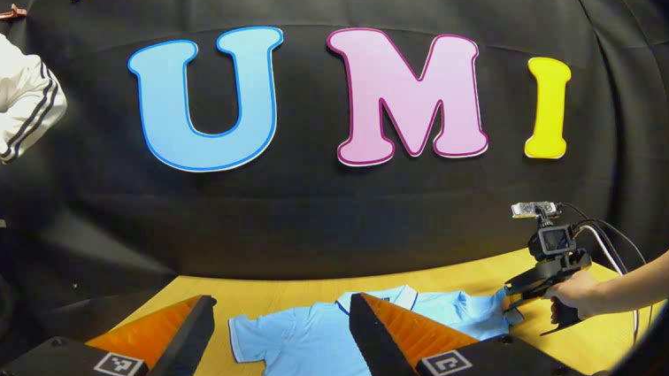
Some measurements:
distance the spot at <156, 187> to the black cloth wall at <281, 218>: 287 mm
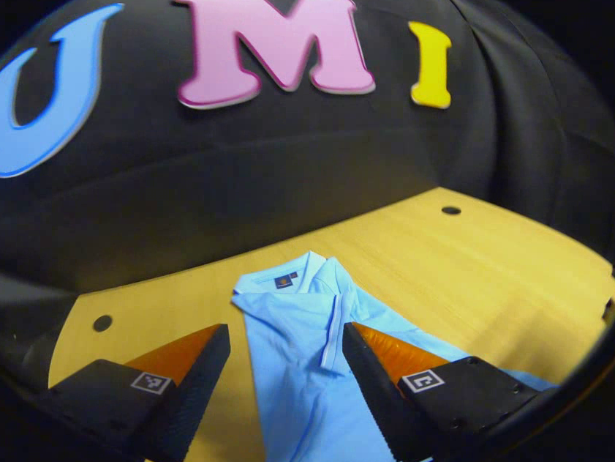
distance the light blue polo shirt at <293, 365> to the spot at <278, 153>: 353 mm
